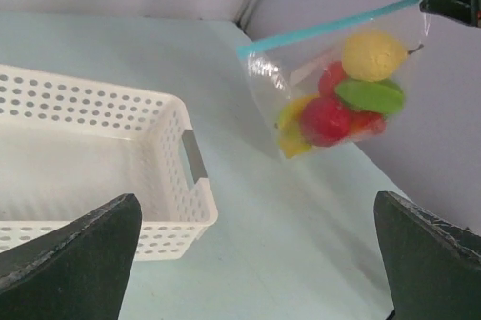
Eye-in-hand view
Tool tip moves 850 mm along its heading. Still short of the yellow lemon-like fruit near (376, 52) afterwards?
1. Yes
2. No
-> 2
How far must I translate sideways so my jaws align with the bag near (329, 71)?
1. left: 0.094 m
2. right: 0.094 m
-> 2
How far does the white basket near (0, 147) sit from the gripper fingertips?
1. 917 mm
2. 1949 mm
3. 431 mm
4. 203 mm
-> 3
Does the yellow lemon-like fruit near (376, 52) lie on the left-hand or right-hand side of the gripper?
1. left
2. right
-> 2
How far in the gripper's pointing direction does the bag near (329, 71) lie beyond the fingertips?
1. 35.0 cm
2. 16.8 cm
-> 1
